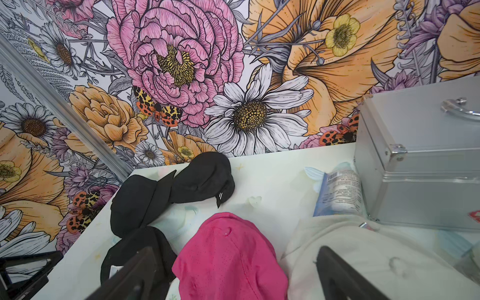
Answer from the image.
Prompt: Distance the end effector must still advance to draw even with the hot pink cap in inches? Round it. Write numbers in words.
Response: Four inches.

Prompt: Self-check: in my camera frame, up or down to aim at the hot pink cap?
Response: Down.

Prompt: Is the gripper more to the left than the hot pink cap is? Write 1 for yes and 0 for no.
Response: 0

